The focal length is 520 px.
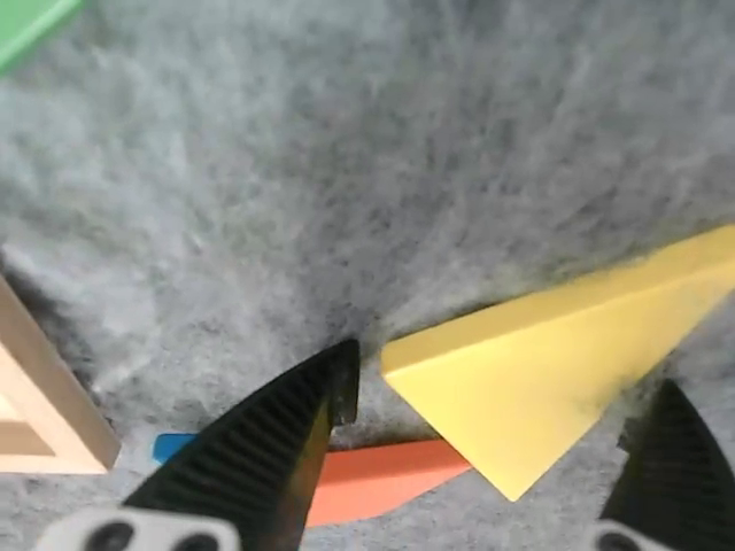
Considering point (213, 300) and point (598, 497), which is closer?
point (213, 300)

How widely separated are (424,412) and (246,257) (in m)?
0.05

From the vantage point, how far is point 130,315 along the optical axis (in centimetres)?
10.4

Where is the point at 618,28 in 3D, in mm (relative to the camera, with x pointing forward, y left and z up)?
(62, -30, 28)

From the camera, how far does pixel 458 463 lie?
0.447 feet

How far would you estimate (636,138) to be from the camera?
0.237ft

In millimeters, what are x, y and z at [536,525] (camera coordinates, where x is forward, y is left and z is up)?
(184, -62, -90)

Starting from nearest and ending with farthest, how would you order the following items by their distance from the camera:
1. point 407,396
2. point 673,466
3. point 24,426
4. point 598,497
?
point 673,466, point 407,396, point 24,426, point 598,497

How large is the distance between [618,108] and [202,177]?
0.193ft

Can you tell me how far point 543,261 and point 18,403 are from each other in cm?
11.4

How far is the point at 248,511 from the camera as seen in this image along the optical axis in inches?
3.20

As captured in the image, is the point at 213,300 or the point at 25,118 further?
the point at 213,300

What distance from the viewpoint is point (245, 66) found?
0.216 feet

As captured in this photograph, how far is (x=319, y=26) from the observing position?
0.06 m

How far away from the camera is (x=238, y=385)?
4.80 inches

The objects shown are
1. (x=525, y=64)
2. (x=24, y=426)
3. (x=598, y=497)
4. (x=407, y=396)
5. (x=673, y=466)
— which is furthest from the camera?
(x=598, y=497)

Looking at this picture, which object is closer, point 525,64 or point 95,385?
point 525,64

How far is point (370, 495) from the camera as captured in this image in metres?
0.14

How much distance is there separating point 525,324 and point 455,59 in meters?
0.05

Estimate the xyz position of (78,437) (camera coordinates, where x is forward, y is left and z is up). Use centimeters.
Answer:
(12.7, 6.8, -4.1)

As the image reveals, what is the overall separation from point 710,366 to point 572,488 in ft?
0.22

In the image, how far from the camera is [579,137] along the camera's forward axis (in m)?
0.07

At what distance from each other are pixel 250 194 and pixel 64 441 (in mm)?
90
